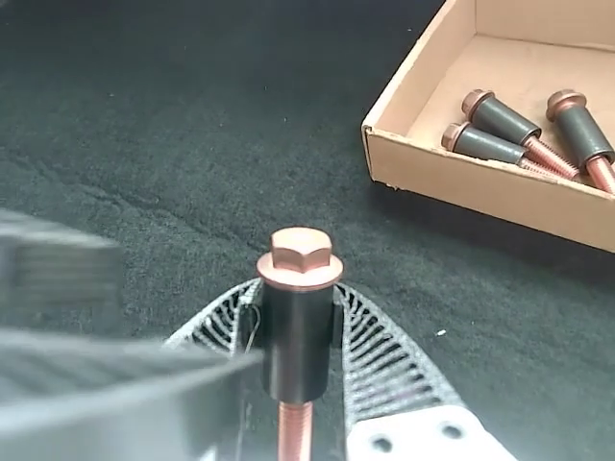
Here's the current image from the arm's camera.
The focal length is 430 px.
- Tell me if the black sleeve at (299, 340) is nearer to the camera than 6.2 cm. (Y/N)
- N.
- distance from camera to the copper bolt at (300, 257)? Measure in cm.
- 11.3 cm.
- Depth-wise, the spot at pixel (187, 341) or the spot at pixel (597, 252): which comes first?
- the spot at pixel (187, 341)
